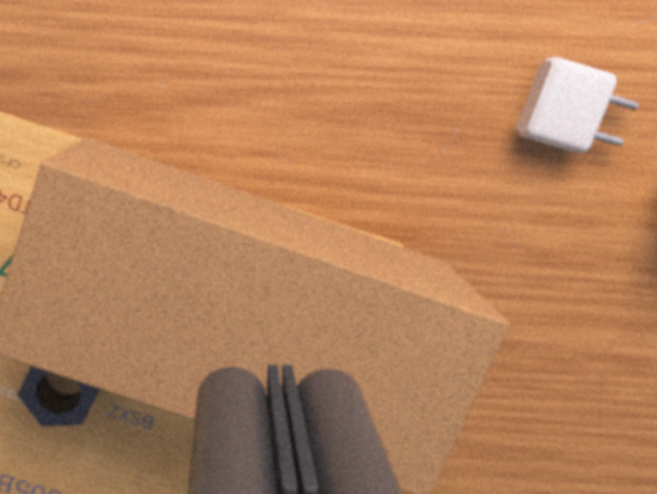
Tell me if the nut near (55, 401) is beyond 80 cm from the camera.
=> No
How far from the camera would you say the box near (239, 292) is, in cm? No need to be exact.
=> Approximately 26 cm
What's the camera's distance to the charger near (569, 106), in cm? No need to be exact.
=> Approximately 33 cm
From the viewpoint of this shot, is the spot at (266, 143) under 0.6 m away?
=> Yes
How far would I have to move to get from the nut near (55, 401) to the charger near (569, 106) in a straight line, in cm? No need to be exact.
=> Approximately 31 cm
